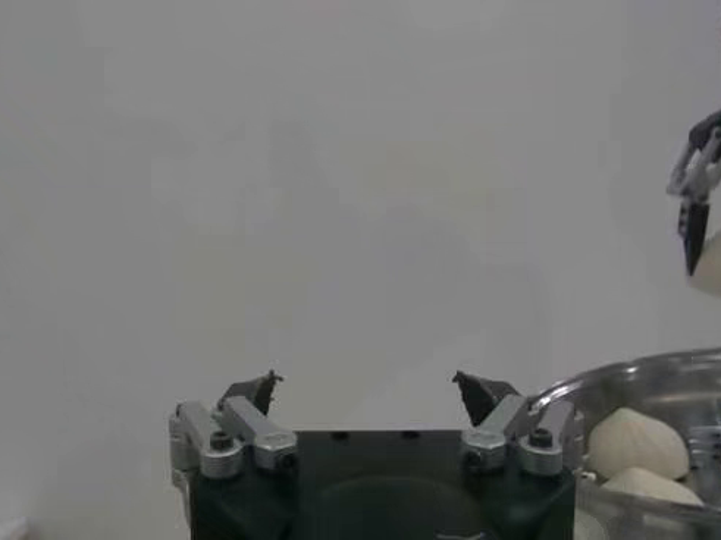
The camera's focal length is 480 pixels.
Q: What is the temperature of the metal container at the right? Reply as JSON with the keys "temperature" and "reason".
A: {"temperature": null, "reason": "A photo can't show how hot or cold the container is."}
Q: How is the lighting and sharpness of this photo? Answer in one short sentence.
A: The photo is dimly lit and a little soft.
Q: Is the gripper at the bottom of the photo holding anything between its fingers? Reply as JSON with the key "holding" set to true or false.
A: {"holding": false}
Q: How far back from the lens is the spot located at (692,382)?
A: Close to 18.1 inches.
